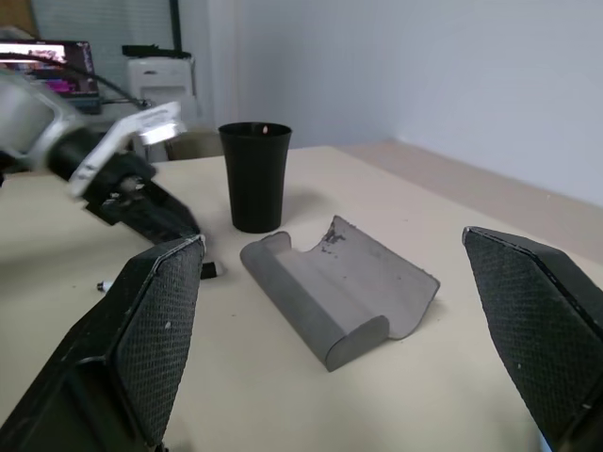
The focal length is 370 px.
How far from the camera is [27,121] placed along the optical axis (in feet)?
0.951

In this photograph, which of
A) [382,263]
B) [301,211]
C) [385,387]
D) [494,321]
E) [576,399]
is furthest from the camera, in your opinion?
[301,211]

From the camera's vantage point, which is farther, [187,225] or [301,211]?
[301,211]

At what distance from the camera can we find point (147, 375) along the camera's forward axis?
0.215 ft

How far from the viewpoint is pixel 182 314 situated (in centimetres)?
8.3

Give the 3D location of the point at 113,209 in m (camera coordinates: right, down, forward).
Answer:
(-0.154, -0.013, 0.311)

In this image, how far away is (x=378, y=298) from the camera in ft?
1.083

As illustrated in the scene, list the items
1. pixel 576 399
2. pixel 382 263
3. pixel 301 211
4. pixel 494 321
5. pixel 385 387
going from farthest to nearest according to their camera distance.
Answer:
pixel 301 211 → pixel 382 263 → pixel 385 387 → pixel 494 321 → pixel 576 399

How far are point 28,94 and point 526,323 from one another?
0.356 metres

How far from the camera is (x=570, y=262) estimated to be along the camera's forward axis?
0.236 ft

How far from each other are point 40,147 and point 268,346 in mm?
242

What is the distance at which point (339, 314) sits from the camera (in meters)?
0.303

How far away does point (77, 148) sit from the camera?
30.2cm

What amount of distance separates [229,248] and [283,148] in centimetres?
12.5

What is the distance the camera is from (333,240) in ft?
1.336

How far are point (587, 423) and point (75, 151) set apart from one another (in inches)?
13.57

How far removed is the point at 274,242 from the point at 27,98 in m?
0.237

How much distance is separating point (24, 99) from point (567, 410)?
36.6cm

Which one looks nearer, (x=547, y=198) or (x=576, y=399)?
(x=576, y=399)

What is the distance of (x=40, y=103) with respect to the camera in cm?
29.3

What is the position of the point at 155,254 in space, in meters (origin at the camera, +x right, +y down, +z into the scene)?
(-0.030, 0.006, 0.079)

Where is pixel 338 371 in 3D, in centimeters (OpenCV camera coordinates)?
(2.9, 10.4, 26.3)

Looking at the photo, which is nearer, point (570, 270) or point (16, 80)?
point (570, 270)
